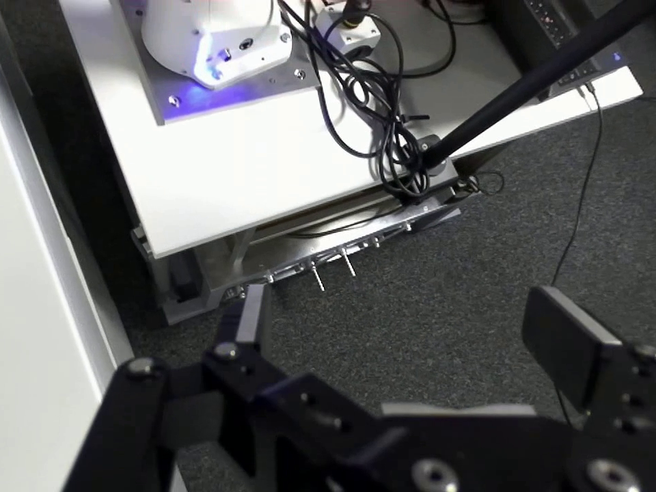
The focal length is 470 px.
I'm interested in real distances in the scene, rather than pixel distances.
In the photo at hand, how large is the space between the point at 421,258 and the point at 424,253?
0.027 meters

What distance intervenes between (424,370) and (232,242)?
842mm

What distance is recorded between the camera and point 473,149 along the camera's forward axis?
2.740 feet

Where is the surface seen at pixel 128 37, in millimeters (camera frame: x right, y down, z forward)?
(-296, -309, 678)

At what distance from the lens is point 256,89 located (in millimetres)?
716

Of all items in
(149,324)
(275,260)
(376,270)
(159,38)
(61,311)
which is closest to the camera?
(61,311)

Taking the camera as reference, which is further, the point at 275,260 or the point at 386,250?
the point at 386,250

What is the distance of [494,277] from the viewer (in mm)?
1765

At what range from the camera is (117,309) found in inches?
51.35

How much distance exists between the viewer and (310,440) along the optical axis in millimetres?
82

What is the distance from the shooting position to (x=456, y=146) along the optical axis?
2.359 feet

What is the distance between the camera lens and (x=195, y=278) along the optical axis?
4.052ft

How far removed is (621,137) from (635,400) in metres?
2.563

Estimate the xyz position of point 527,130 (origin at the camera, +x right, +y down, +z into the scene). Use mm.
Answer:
(368, -214, 889)

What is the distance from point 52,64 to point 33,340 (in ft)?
4.608

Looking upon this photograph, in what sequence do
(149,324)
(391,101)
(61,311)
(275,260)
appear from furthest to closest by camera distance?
(149,324)
(275,260)
(391,101)
(61,311)

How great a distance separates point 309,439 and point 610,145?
2.534m

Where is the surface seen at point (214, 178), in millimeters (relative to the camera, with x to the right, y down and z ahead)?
(-163, -98, 665)

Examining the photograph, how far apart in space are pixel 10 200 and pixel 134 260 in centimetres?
97.2

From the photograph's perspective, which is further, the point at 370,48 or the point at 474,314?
the point at 474,314

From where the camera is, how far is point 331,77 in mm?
768

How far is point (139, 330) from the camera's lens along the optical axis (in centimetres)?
130.8

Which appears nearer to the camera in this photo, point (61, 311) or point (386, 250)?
point (61, 311)
